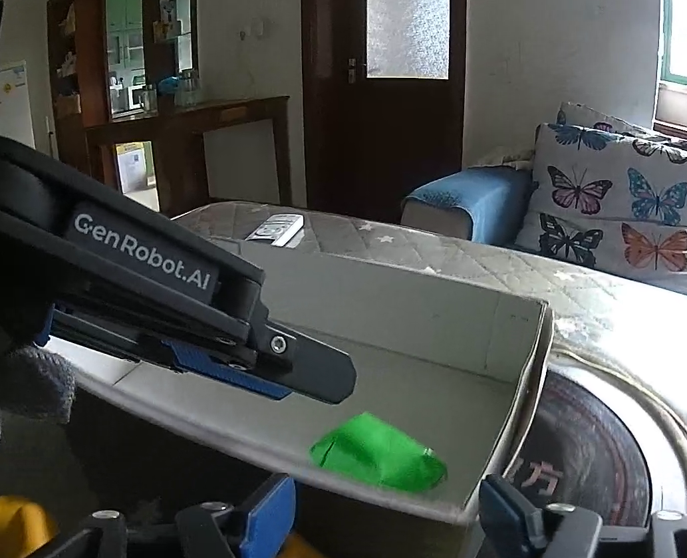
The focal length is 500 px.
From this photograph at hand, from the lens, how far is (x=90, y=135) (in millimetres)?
2417

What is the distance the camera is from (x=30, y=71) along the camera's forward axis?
364.6 cm

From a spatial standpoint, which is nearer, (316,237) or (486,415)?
(486,415)

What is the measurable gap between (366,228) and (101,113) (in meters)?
4.275

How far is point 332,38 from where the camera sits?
7.931ft

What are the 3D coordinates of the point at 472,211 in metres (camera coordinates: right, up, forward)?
(0.344, 0.190, 1.302)

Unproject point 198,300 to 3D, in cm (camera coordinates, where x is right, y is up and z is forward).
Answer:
(-3.4, -0.4, 11.3)

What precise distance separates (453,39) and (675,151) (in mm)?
1076

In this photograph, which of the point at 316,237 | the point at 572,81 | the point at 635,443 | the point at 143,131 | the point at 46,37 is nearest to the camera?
the point at 635,443

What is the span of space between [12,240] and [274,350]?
0.284 ft

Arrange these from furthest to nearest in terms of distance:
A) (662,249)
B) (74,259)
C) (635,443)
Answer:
(662,249), (635,443), (74,259)

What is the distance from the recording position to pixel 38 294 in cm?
10.4

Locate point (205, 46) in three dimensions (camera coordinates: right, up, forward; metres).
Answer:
(-0.848, 1.438, 2.695)

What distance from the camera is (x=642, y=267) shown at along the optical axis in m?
1.318

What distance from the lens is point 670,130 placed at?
1.795 meters

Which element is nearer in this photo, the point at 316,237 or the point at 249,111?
the point at 316,237

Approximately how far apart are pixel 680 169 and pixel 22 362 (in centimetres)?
169.1

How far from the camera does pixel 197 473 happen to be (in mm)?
210

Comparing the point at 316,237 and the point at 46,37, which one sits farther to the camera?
the point at 46,37

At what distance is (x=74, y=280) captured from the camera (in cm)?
9.6

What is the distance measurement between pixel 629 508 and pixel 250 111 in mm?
2432

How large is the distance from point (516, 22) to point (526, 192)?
2.577ft

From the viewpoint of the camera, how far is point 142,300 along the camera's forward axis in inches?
4.04
